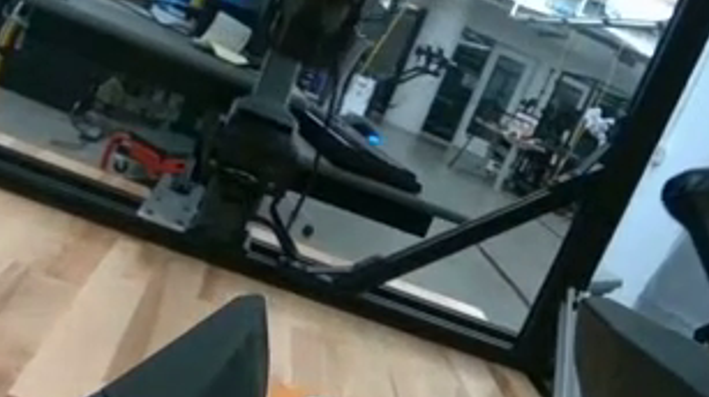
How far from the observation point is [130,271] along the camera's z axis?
2.107 feet

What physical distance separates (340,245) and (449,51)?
4037 mm

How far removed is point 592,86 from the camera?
4.723 meters

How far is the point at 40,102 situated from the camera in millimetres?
3361

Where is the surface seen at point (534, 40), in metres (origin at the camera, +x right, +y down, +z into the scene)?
(1.156, -1.016, 4.792)

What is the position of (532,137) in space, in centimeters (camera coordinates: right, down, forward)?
(113.3, -39.1, 476.2)

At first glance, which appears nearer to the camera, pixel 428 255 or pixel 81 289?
pixel 81 289

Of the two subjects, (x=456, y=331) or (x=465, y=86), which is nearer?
(x=456, y=331)

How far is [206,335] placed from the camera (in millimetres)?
90

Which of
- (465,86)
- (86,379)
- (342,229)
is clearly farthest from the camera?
(465,86)

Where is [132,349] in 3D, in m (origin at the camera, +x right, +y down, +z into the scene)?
(-0.157, 0.107, 0.529)

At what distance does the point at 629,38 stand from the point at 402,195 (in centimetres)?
406.3

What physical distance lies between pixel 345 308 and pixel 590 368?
0.674 meters

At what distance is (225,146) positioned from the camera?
0.738 metres

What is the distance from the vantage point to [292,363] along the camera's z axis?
0.607 metres

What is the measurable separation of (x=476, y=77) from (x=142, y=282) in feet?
14.267

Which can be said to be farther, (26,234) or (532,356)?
(532,356)

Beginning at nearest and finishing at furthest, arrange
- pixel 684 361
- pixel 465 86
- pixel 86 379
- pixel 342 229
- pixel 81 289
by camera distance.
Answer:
1. pixel 684 361
2. pixel 86 379
3. pixel 81 289
4. pixel 342 229
5. pixel 465 86

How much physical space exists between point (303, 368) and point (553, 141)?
14.360 feet

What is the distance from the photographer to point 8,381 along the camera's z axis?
0.438m

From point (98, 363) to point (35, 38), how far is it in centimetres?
73.3

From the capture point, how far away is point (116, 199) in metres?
0.762

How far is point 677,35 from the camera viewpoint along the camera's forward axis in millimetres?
780
